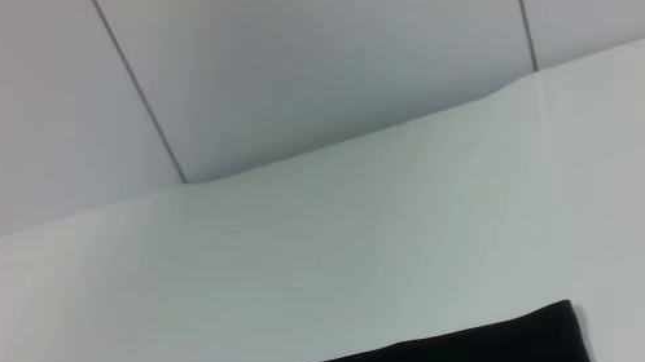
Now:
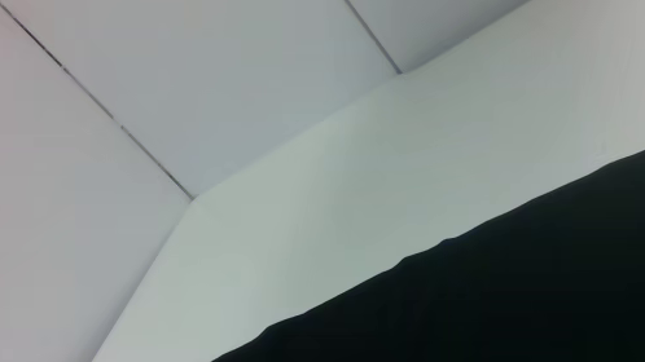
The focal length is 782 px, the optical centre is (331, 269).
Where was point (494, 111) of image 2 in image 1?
[285, 251]
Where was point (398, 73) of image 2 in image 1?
[185, 182]
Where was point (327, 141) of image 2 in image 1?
[91, 236]
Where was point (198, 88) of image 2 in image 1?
out of view
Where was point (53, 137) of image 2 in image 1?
out of view
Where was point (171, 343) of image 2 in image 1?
out of view
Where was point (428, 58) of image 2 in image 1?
[220, 175]
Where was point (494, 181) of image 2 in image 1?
[278, 331]
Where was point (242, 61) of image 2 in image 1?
[9, 126]
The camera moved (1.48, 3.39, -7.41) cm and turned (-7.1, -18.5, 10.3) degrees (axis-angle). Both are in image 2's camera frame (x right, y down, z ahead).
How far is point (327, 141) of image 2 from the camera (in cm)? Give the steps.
Match in image 1: (91, 236)
Lens distortion: small
With the camera's turn undone = (91, 236) rotated by (7.1, 18.5, -10.3) degrees = (338, 161)
Shift in y = 161 - 141 = 20 px
Pixels from centre = 161 - 269 = -108 px
Depth = (focal length * move down - pixels from centre * move ahead) / shift = (782 * 3.39 - (-108) * (-7.41)) / 20 = (2650.98 - 800.28) / 20 = 1850.7 / 20 = 92.5 cm
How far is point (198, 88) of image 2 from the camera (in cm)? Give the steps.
Match in image 1: out of view, so can't triangulate
Depth ≈ 99.3 cm
